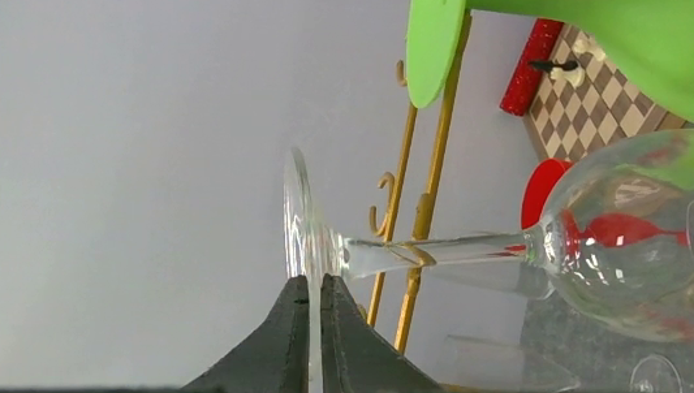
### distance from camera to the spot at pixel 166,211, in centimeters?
The depth is 83.4cm.

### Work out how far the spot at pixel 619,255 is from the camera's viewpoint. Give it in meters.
Looks like 0.166m.

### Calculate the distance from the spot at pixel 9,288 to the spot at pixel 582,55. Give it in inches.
That's roughly 34.3in.

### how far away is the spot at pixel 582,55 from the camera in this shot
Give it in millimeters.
About 745mm.

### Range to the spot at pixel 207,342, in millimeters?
It's roughly 843mm from the lens.

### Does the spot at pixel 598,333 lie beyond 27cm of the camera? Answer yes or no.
yes

